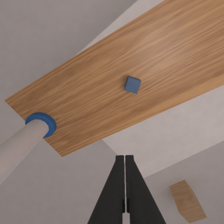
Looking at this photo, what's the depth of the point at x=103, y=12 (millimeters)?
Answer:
Looks like 810 millimeters.
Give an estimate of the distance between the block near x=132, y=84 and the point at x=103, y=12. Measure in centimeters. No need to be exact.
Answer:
Best guess: 79 centimeters.
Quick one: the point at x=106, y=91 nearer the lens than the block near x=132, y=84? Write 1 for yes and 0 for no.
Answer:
0
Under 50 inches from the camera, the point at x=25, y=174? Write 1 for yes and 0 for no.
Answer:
0
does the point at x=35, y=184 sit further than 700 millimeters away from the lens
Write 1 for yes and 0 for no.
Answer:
1
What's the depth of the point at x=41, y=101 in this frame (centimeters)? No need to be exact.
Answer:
That's 40 centimeters.
